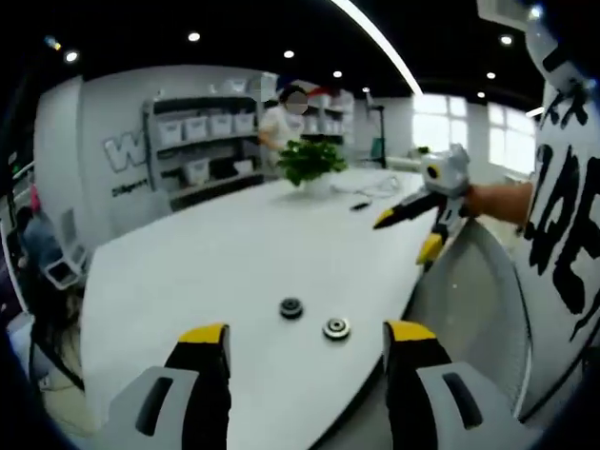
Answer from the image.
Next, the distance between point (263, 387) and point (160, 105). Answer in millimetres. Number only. 2505
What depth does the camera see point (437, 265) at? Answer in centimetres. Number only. 33.7
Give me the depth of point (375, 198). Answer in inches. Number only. 38.6
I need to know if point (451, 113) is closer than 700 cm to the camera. Yes
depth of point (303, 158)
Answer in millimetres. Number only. 933
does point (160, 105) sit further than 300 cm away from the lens No
